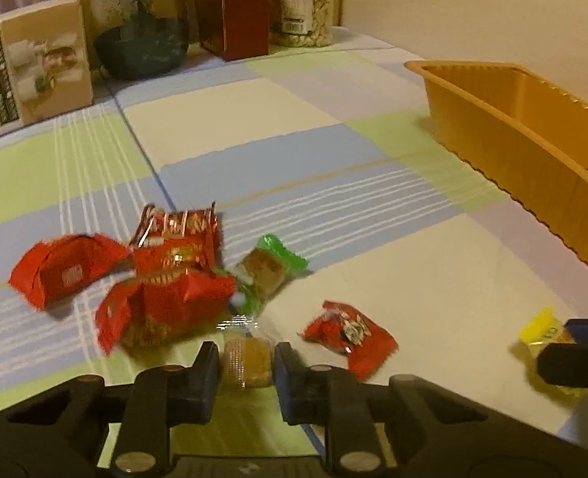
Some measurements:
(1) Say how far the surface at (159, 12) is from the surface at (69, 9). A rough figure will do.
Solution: approximately 119 mm
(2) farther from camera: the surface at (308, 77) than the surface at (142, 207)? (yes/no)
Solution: yes
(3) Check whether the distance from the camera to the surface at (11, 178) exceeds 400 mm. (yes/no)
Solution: no
